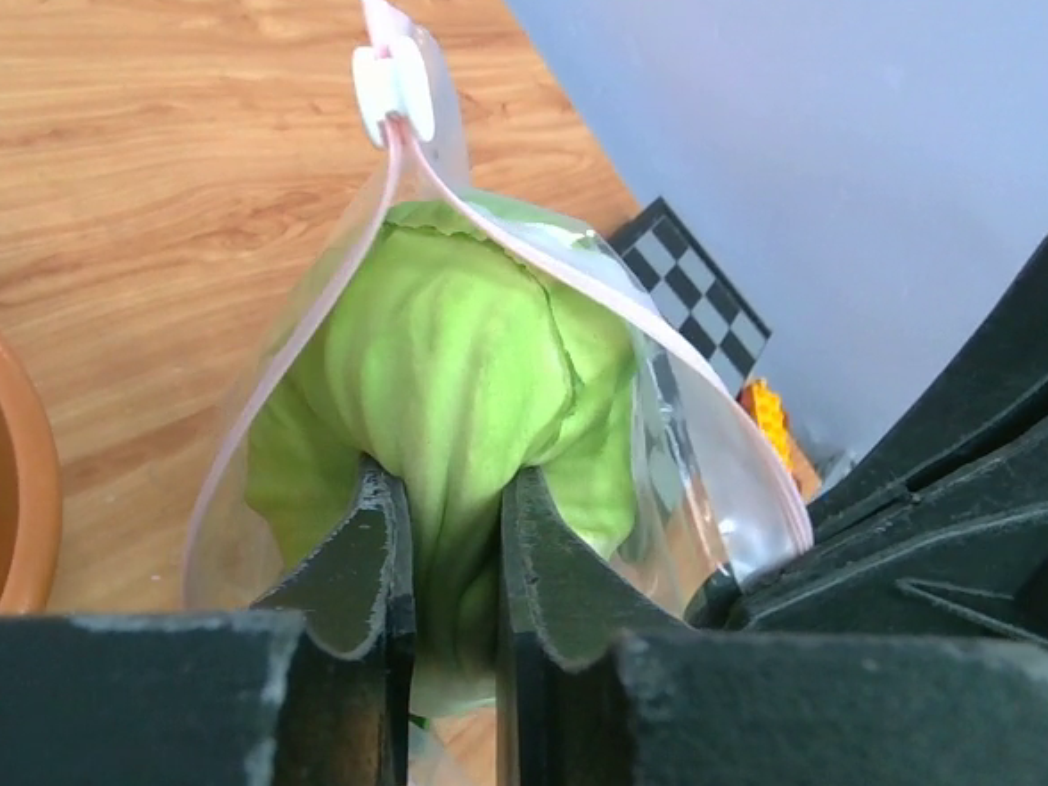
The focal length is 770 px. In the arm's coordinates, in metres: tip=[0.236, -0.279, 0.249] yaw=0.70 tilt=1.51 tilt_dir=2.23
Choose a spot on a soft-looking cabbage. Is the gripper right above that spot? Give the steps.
Soft-looking cabbage: pixel (469, 337)
Where the gripper would land: (464, 469)
Gap right in the image ≈ -0.021 m
Gap up in the image ≈ 0.002 m
Image right, in the arm's axes = (cos(yaw), sin(yaw)) = (cos(0.70), sin(0.70)) = (0.765, 0.644)
Image up, in the arm's axes = (-sin(yaw), cos(yaw)) = (-0.644, 0.765)
Move = gap right × image right + gap up × image up = -0.021 × (0.765, 0.644) + 0.002 × (-0.644, 0.765) = (-0.017, -0.012) m
Target = tip + move = (0.236, -0.279) + (-0.017, -0.012) = (0.219, -0.291) m
Distance to move = √((-0.017)² + (-0.012)²) = 0.021 m
Lined up (within 0.02 m)? 0.021 ≥ 0.02, so no
